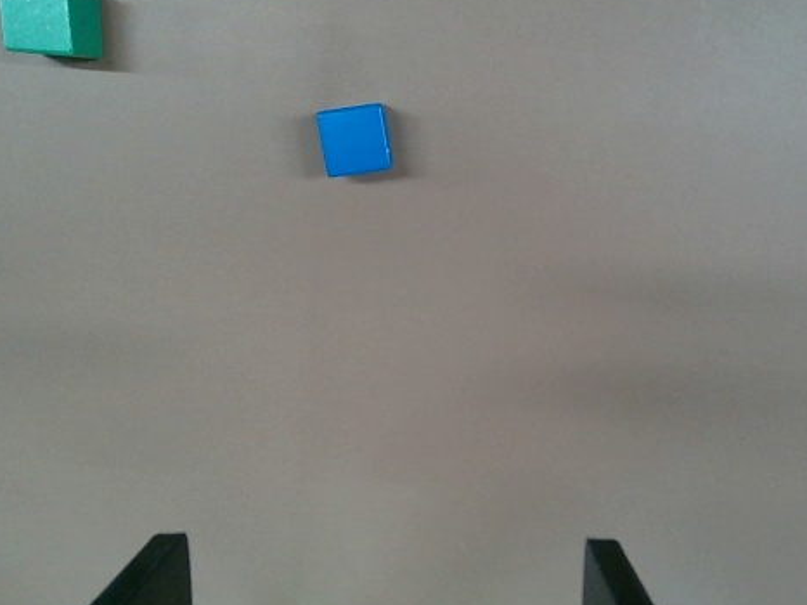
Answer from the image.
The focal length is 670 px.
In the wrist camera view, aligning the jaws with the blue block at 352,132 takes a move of 5.1 cm to the left and 15.3 cm up.
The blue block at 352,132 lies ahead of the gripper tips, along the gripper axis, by 36.4 cm.
